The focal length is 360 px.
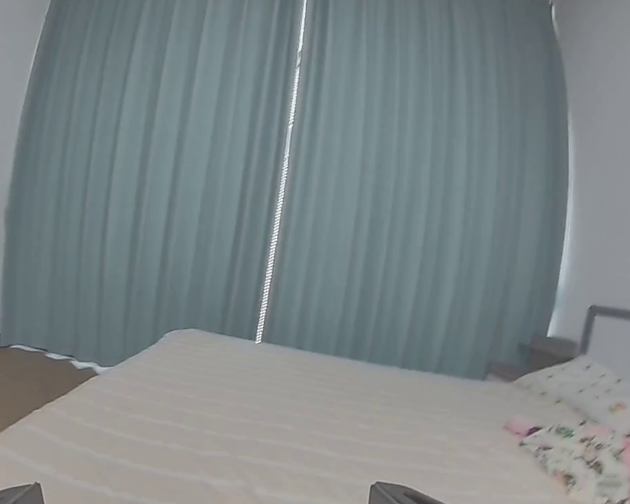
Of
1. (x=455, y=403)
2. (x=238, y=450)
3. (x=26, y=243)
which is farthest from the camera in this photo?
(x=26, y=243)

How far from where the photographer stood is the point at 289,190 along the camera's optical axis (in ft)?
6.181

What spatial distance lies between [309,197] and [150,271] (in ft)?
3.060

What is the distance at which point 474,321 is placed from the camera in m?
1.987

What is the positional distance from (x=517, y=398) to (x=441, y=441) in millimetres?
826

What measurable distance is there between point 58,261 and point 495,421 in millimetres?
2187

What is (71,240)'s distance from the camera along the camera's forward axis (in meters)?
1.718

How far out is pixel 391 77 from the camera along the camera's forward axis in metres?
1.990

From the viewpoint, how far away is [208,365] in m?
0.968

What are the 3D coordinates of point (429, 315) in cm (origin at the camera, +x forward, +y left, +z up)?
(194.6, -62.6, -32.4)

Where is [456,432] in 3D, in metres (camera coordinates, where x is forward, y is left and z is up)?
(0.827, -0.375, -0.424)

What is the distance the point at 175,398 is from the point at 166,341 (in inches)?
21.34

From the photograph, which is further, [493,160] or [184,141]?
[493,160]

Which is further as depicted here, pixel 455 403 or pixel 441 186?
pixel 441 186

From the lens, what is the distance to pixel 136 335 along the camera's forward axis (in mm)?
1752

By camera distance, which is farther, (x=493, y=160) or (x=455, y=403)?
(x=493, y=160)

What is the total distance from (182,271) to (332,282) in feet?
2.604

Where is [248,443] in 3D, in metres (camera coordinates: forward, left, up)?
(0.543, 0.100, -0.323)

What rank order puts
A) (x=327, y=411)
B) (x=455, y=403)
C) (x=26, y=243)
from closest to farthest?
(x=327, y=411) < (x=455, y=403) < (x=26, y=243)

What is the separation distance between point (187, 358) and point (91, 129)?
1578 millimetres

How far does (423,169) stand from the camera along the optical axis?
1981 mm

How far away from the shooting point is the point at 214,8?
189.1 cm

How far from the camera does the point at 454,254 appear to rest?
1.979m
